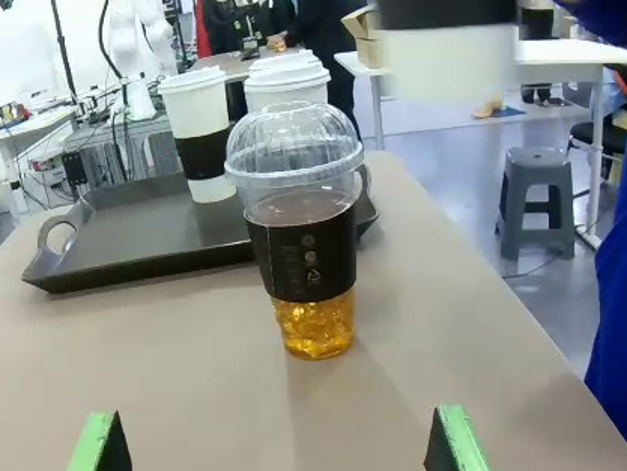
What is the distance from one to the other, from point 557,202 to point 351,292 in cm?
204.4

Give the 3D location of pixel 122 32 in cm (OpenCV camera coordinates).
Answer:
(-80.1, -87.6, 212.2)

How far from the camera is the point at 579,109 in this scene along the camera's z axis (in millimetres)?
4340

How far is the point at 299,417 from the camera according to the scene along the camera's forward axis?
0.338 m

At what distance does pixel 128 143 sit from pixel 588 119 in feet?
11.721

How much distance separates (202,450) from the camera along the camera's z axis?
320mm

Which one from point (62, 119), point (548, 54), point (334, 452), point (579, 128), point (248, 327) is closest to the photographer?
point (334, 452)

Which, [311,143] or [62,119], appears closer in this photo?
[311,143]

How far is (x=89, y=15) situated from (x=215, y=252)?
292.0 cm

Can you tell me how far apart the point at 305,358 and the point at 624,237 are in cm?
24.2

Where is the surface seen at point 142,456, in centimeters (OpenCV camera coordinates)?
(-10.9, 14.1, 31.8)

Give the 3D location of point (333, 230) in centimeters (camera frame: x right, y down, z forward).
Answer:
(1.2, -0.3, 34.6)

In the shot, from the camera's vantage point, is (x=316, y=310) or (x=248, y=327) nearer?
(x=316, y=310)

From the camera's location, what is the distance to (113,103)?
88.95 inches

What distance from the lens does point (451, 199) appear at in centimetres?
287.5

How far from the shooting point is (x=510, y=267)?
7.133 feet

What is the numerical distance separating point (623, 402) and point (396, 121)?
424.2cm

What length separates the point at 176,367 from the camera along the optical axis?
0.402m

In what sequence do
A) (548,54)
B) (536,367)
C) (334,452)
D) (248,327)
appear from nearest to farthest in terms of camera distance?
(334,452) → (536,367) → (248,327) → (548,54)

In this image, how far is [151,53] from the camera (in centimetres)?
237.9

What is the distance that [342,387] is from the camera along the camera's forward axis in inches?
14.24

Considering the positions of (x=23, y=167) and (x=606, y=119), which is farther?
(x=606, y=119)

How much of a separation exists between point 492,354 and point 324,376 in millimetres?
122
